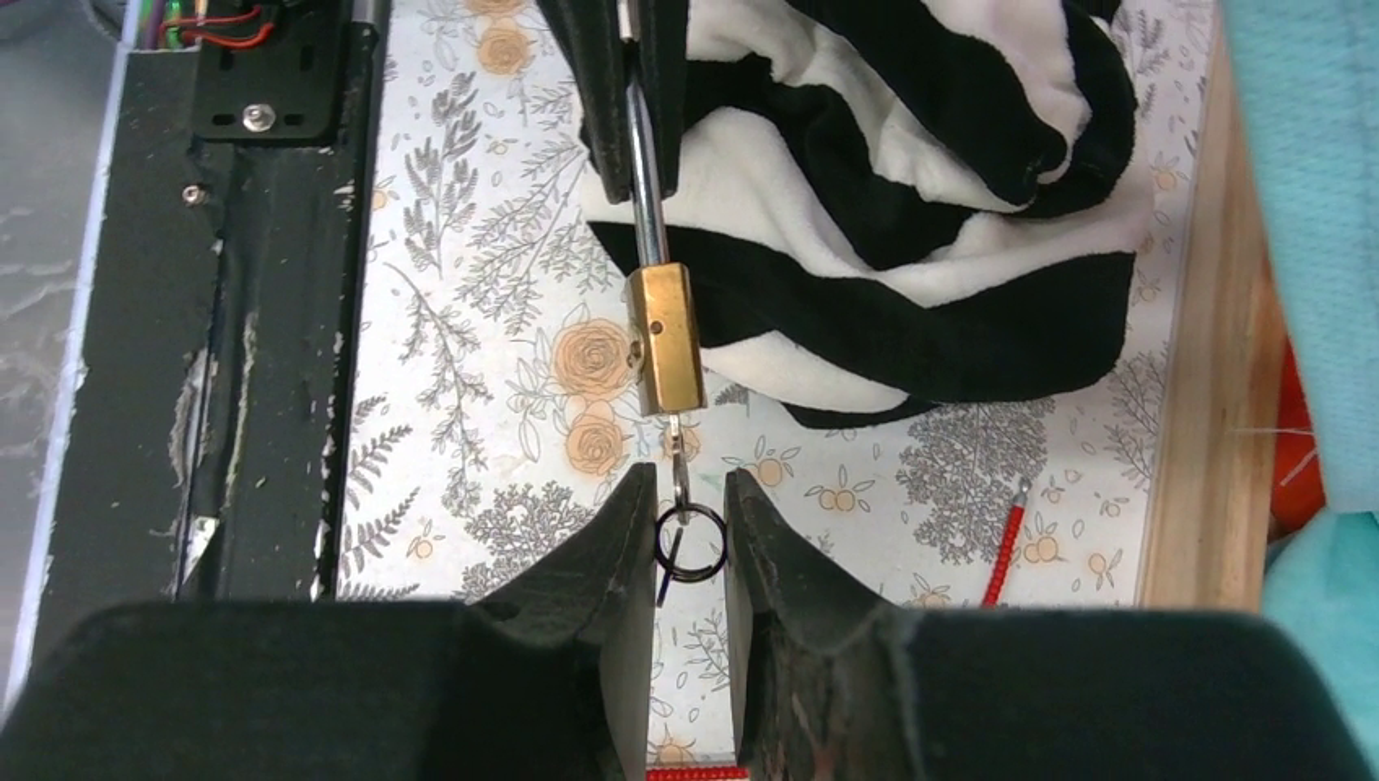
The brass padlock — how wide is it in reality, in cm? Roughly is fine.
1 cm.
